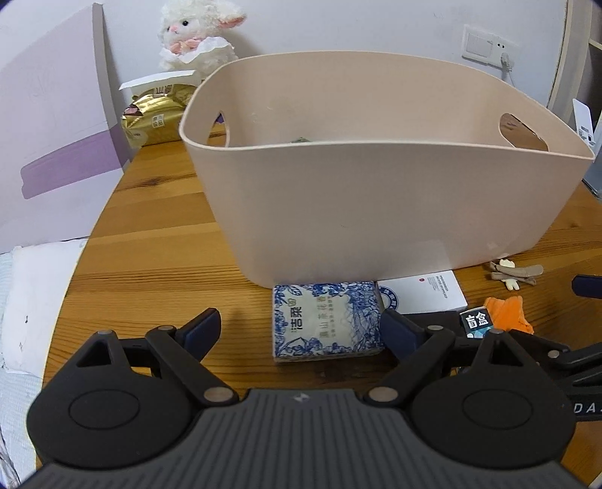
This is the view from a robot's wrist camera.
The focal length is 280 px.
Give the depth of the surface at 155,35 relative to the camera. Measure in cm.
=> 38.7 cm.
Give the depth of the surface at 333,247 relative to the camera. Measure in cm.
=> 14.8 cm.
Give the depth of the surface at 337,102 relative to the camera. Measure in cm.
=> 26.8 cm.
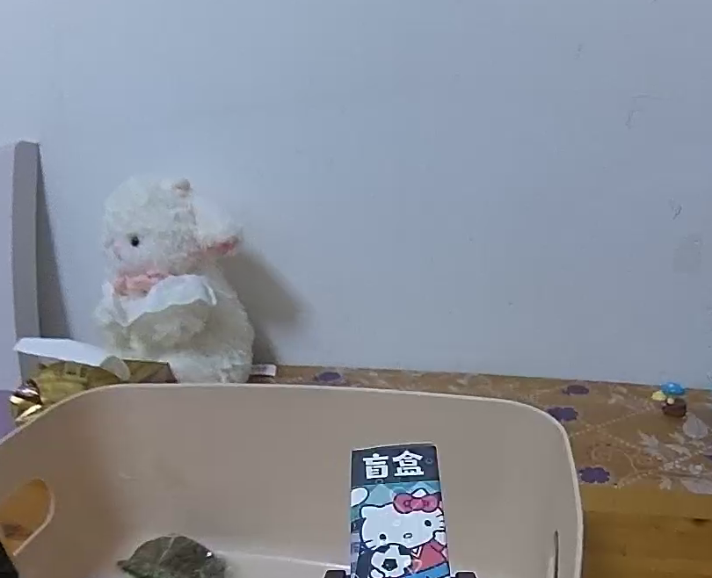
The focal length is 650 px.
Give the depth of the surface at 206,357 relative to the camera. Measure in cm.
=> 60.8 cm.
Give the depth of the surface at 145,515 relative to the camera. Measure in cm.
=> 39.5 cm.
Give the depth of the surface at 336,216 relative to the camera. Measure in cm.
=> 65.2 cm.
